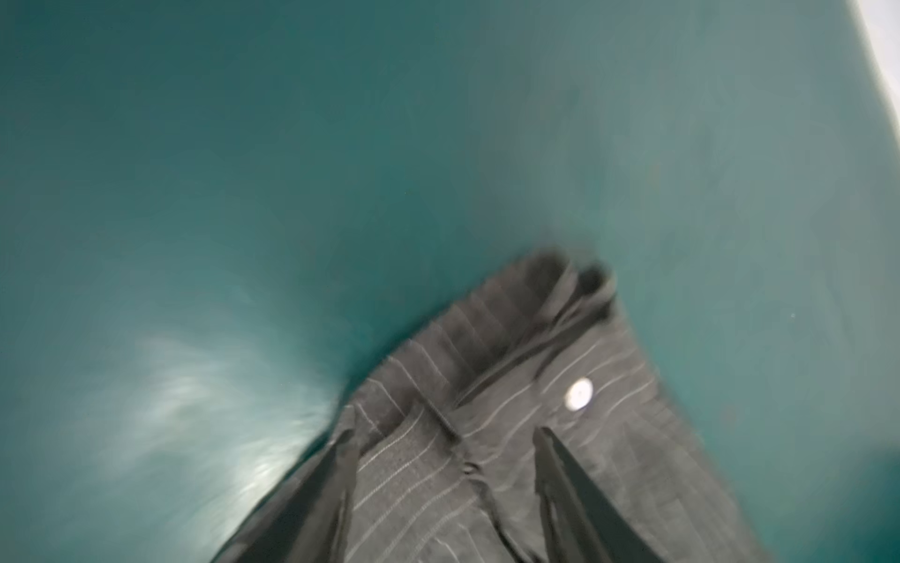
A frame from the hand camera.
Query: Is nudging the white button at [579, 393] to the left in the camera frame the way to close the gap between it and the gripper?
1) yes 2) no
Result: 1
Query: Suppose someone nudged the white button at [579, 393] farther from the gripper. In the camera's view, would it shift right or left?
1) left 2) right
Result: 2
